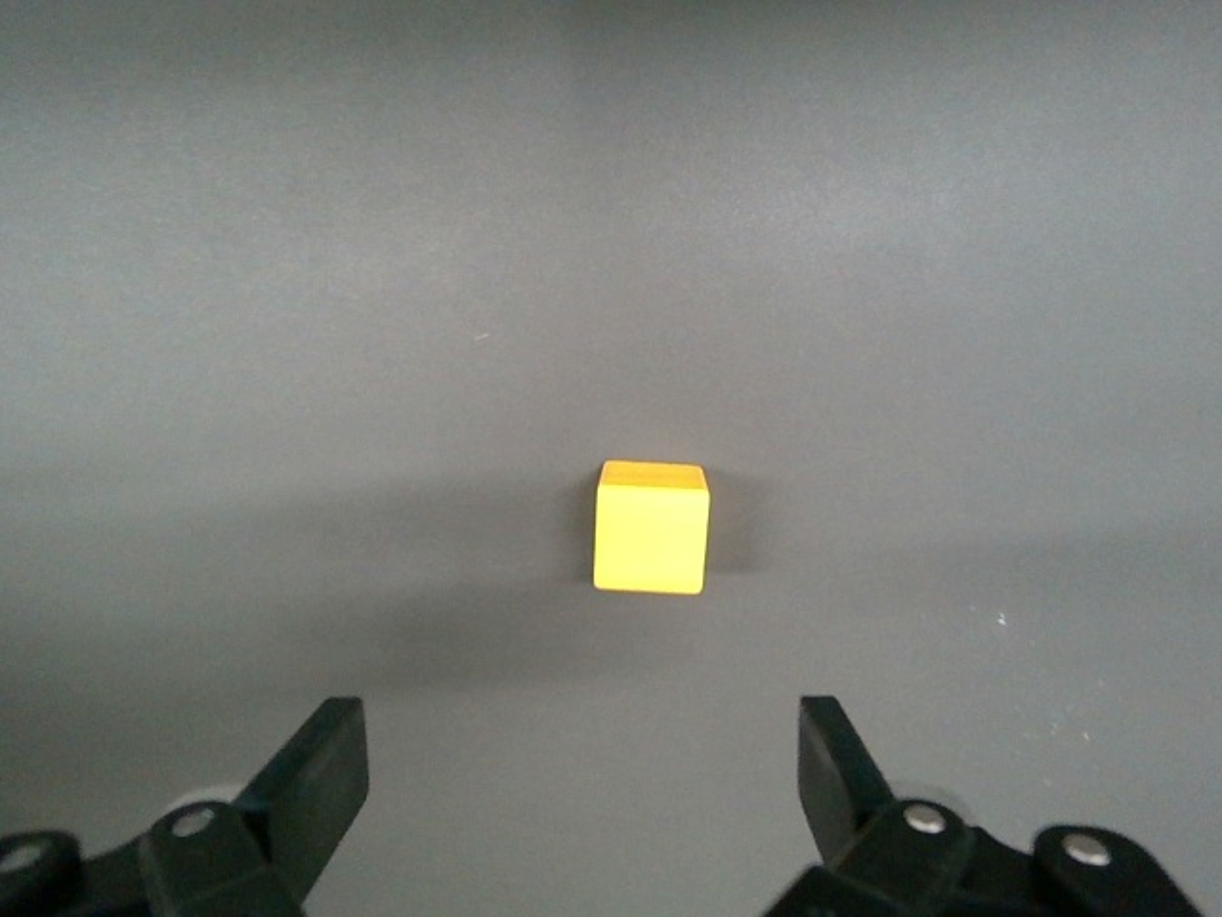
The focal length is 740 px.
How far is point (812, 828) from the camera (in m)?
0.138
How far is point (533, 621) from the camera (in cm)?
40.0
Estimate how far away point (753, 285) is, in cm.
35.8
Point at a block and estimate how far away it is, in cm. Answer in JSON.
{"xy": [650, 526], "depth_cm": 33.4}
